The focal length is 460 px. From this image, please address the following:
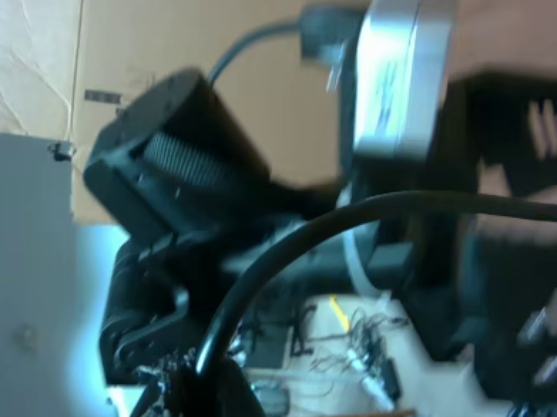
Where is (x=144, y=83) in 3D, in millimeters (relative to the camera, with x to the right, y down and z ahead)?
(-255, -238, 850)

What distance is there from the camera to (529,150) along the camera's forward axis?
0.709 feet

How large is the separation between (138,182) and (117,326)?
0.08 meters

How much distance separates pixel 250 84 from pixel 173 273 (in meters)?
0.71

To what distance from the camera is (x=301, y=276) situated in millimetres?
209

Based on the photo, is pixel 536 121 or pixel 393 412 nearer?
pixel 536 121

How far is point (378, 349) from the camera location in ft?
8.97

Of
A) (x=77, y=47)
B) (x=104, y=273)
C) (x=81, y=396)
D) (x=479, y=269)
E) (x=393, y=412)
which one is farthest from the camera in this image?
(x=81, y=396)

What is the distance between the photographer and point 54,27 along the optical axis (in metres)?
0.79

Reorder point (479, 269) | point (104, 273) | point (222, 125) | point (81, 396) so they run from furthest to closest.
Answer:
1. point (81, 396)
2. point (104, 273)
3. point (222, 125)
4. point (479, 269)

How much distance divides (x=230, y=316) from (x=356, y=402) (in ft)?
10.06

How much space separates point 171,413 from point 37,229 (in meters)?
4.09

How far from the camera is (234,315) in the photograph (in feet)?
0.30

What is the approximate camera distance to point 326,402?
3231mm

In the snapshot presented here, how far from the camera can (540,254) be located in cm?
14.2

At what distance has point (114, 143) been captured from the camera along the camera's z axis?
0.20 metres

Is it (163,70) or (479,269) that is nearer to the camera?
(479,269)

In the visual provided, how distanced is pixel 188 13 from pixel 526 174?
29.68 inches

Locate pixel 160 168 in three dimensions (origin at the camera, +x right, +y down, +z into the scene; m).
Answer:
(-0.050, -0.017, 0.190)

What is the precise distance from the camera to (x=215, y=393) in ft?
0.25

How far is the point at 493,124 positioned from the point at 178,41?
2.433 ft

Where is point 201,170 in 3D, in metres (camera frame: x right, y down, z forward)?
(-0.033, -0.016, 0.193)

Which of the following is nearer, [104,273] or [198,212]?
[198,212]
